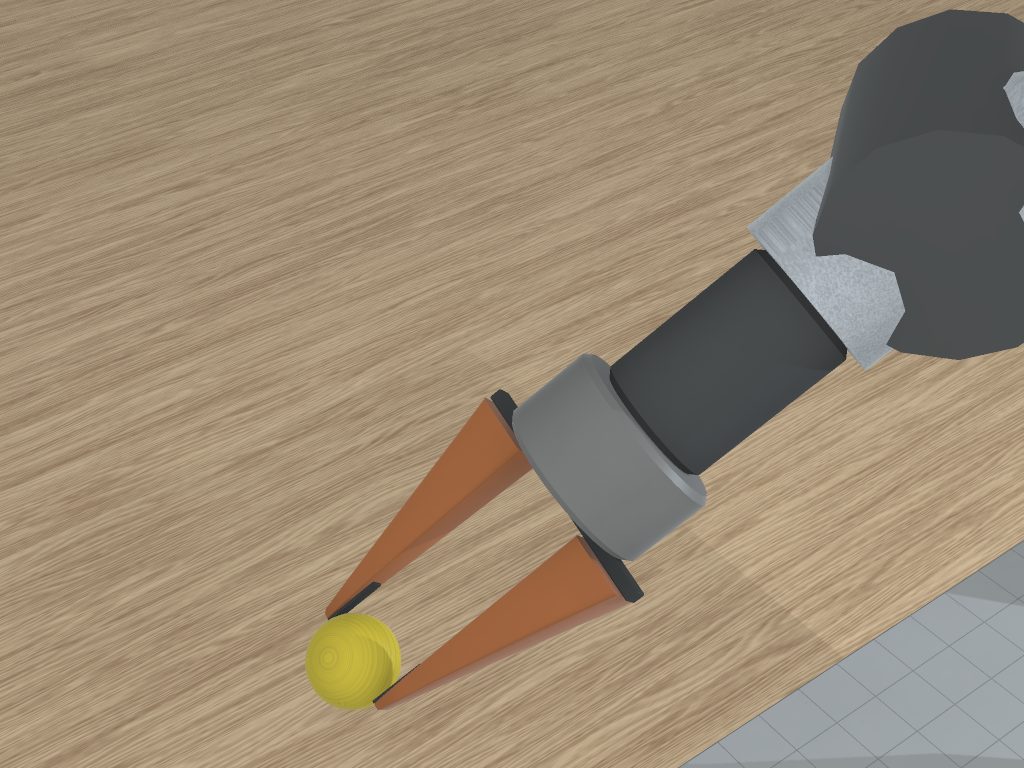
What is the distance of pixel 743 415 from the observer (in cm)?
51.8

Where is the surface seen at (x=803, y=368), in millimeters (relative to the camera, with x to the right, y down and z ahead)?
(109, -6, 513)

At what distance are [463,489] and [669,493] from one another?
90 mm

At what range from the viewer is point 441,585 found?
2172 mm

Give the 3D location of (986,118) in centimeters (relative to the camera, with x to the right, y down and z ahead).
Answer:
(15.8, -8.9, 45.9)

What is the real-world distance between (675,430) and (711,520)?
1.774 metres

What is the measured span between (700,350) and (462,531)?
1778 millimetres

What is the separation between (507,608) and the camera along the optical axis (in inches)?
21.24

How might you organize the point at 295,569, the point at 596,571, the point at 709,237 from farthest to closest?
the point at 709,237 > the point at 295,569 > the point at 596,571

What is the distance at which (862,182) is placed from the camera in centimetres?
47.3

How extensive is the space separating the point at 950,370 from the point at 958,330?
214.4 cm

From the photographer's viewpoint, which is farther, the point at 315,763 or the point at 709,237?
the point at 709,237

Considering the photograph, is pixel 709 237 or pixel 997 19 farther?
pixel 709 237

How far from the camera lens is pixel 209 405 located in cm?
256.7

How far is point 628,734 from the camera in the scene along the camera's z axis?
1927mm

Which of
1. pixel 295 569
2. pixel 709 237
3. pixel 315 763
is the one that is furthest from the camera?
pixel 709 237

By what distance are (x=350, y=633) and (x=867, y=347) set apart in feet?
0.767

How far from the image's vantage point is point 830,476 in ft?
7.639

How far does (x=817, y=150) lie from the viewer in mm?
3224

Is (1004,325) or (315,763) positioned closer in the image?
(1004,325)

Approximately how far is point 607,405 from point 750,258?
0.079 meters

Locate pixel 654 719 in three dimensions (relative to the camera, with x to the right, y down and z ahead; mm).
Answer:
(201, 474, 1945)

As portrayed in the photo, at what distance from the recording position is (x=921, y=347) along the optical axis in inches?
19.94
